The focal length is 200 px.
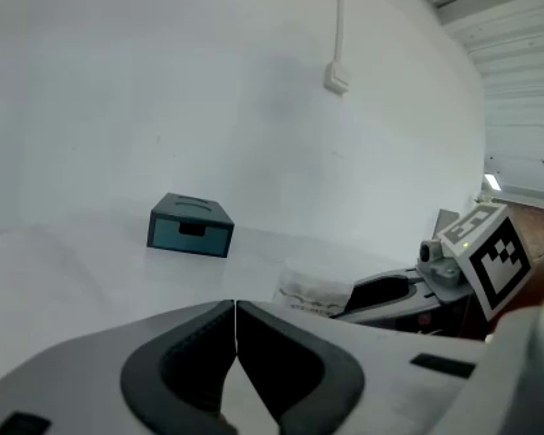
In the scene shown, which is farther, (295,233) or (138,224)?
(295,233)

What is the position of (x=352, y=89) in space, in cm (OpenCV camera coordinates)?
(32.7, -48.4, 66.7)

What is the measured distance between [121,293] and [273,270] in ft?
0.858

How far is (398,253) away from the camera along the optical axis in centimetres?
99.2

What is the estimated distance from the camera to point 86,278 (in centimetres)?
17.2

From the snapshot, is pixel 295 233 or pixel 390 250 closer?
pixel 295 233

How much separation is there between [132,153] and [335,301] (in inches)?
22.49

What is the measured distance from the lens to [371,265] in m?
0.587

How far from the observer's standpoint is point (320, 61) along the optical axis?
592mm

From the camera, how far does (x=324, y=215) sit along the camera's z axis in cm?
72.9

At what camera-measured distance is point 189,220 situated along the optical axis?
0.321 metres

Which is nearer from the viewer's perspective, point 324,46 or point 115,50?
point 115,50

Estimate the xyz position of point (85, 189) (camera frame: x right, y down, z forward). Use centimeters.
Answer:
(-52.3, -7.6, 40.4)

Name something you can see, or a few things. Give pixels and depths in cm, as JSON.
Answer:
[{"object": "container", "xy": [317, 292], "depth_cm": 18.1}]

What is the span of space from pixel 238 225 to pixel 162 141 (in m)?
0.339

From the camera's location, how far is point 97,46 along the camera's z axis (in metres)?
0.310

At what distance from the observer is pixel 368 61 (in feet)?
2.213

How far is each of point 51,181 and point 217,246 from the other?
554mm
